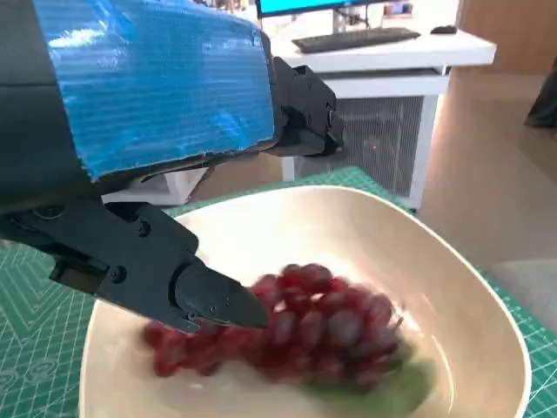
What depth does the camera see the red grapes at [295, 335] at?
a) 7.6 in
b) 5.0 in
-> a) 7.6 in
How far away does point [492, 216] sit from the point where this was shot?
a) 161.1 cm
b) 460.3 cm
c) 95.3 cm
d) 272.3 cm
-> a) 161.1 cm
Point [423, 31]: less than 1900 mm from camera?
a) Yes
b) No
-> a) Yes
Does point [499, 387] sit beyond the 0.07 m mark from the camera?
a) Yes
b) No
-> a) Yes
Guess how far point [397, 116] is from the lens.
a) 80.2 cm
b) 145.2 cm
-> b) 145.2 cm
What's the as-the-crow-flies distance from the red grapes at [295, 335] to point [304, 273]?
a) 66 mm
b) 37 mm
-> b) 37 mm
